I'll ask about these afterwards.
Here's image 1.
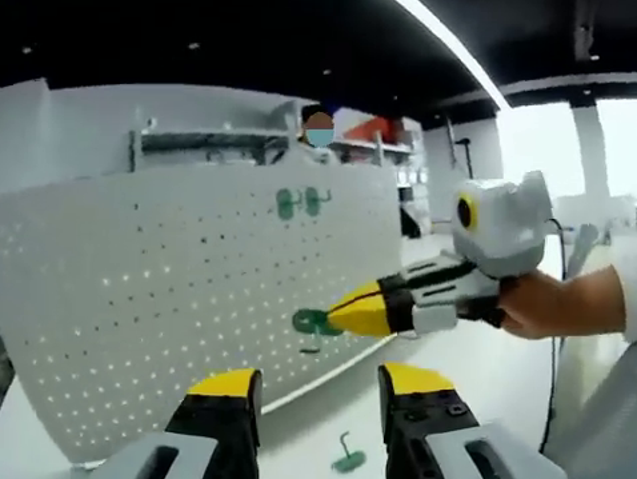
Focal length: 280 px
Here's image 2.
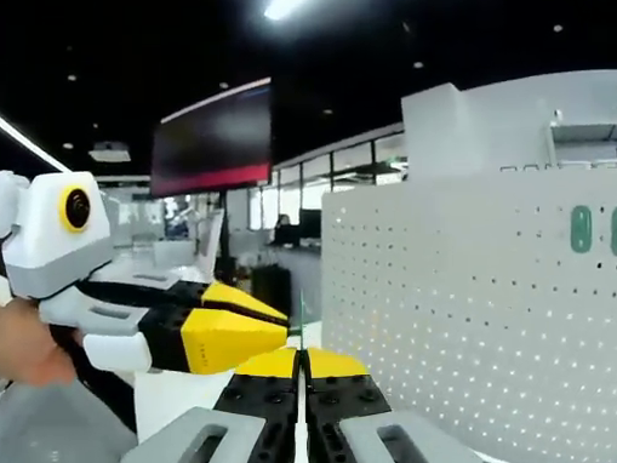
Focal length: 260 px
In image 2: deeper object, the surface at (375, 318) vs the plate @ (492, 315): surface at (375, 318)
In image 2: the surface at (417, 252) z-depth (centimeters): 31.6
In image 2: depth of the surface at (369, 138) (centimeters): 395.5
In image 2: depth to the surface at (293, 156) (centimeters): 523.0
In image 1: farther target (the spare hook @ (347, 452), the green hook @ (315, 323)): spare hook
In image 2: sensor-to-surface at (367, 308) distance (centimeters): 39.3
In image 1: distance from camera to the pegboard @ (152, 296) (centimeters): 28.8
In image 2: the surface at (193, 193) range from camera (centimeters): 82.5
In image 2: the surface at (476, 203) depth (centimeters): 24.2
